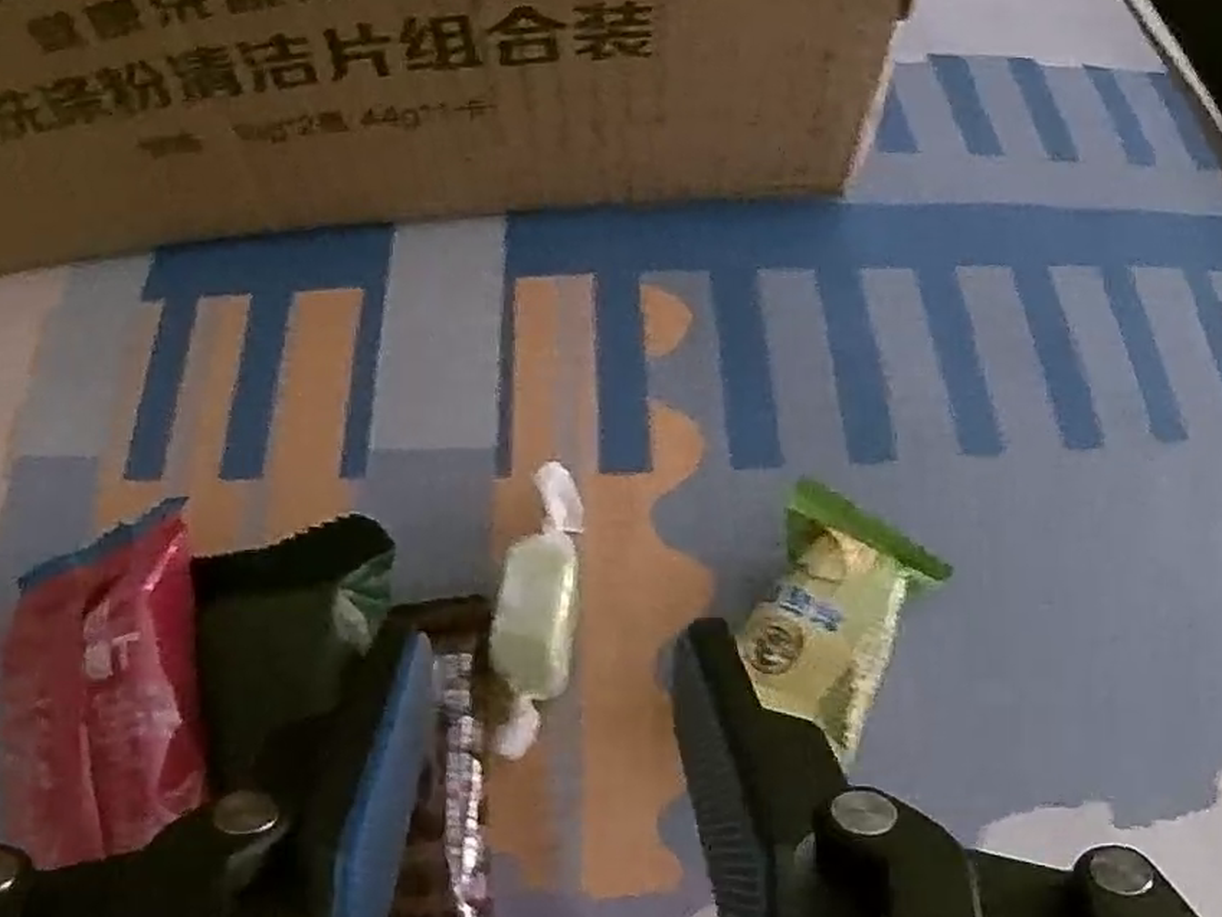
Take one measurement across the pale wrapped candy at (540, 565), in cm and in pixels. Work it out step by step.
Actual span ≈ 5.1 cm
Edge pixels: (515, 758), (555, 460)
Span in the image = sqrt((555 - 515)^2 + (758 - 460)^2) = 301 px
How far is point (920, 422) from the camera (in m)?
0.162
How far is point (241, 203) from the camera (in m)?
0.184
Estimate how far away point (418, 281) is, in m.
0.188
